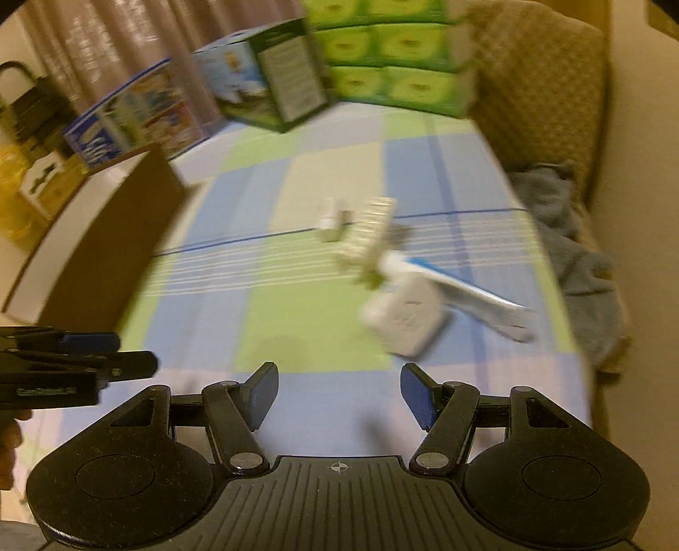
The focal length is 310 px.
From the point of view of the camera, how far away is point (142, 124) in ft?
1.698

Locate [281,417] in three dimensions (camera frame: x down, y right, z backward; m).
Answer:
(0.106, -0.049, -0.256)

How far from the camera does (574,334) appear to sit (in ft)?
1.606

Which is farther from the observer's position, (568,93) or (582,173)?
(582,173)

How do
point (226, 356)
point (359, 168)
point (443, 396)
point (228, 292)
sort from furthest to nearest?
point (359, 168), point (228, 292), point (226, 356), point (443, 396)

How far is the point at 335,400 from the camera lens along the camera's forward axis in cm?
25.4

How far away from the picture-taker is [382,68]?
17.36 inches

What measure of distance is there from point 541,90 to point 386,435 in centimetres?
73.9

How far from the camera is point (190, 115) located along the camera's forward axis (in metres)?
0.563

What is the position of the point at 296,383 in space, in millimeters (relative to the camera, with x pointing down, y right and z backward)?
(79, -38, -271)

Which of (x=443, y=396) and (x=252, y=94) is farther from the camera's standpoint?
(x=252, y=94)

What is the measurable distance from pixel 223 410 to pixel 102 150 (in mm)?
736

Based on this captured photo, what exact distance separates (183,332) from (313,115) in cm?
46.7

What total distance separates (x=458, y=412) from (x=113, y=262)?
17.91 inches

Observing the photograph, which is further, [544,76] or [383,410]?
[544,76]

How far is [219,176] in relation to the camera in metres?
0.511

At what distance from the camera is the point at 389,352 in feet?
0.877

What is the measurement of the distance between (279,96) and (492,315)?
0.495 metres

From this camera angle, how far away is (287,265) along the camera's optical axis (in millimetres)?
352

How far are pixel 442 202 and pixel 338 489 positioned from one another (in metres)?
0.353

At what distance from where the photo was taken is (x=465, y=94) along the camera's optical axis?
0.415 metres

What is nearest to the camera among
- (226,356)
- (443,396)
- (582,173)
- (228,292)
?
(443,396)

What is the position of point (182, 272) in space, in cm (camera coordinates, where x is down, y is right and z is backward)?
(-2.8, -21.1, -39.4)
